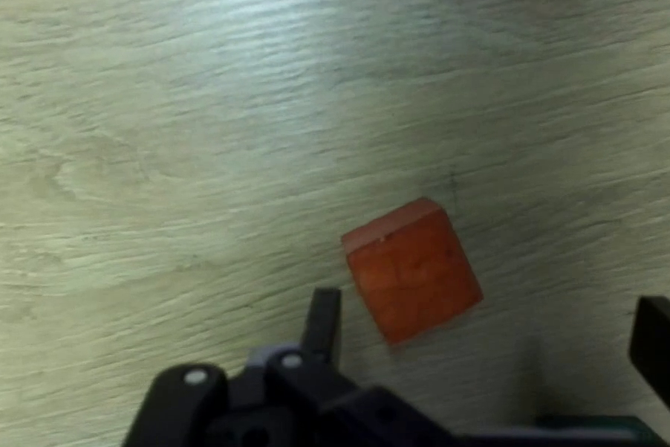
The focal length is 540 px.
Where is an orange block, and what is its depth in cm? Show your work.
Pixel: (417, 285)
Endpoints: (360, 293), (461, 247)
Apparent span = √((461 − 360)² + (293 − 247)²) = 111 px
Real span ≈ 4.0 cm
Depth = focal length × real span ÷ apparent span = 540 × 4.0 ÷ 111 = 19.5 cm
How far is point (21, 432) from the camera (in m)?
0.233
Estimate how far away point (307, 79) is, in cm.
21.6
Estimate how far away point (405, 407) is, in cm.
9.5
